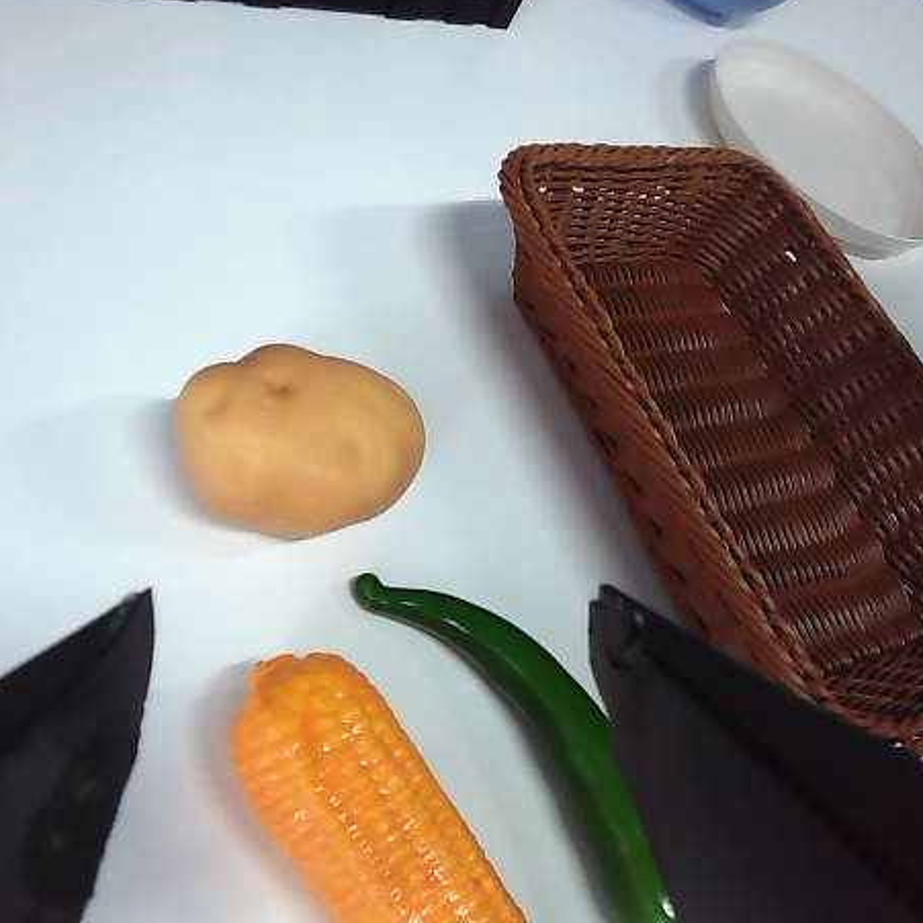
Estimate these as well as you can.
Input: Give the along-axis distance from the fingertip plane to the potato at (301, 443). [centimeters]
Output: 16.6 centimeters
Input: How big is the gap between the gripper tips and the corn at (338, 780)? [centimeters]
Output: 13.9 centimeters
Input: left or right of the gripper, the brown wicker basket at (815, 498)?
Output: right
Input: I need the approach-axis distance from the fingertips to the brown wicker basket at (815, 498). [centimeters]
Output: 27.8 centimeters
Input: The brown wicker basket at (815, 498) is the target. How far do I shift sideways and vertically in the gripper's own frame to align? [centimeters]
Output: 20.4 centimeters to the right; 10.7 centimeters down
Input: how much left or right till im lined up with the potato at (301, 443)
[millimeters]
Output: 23 millimeters to the left
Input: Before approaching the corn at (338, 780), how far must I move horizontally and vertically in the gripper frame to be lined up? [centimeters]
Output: 1.0 centimeters to the left; 10.6 centimeters down
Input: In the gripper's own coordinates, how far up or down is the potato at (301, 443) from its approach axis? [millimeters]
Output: 36 millimeters down
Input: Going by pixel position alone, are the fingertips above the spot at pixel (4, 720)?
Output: yes
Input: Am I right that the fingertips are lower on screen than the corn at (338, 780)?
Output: no
